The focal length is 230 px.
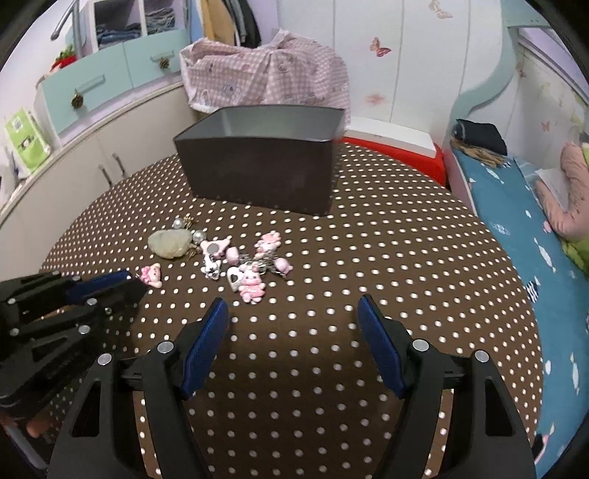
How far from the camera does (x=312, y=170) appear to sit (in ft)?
0.519

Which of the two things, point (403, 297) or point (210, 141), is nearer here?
point (403, 297)

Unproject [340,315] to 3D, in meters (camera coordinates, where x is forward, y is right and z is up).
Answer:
(0.133, 0.031, -0.043)

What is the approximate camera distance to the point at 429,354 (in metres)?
0.064

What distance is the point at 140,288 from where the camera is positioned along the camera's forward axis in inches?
5.56

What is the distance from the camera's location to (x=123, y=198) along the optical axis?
239 mm

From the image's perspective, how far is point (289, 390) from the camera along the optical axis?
105mm

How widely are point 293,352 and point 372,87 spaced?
1.493 metres

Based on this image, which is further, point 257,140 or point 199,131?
point 199,131

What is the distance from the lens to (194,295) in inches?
5.77

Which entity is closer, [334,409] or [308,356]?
[334,409]

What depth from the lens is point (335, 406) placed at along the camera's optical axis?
97 millimetres

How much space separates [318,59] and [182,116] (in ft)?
2.256

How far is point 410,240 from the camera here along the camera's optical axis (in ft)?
0.550

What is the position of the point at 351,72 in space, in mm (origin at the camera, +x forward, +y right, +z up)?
(1057, 373, 1054)

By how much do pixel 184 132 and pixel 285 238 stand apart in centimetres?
14.1

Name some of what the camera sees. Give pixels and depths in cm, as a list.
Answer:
- red cushion (418, 161): 99.9 cm

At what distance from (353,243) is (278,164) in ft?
0.270
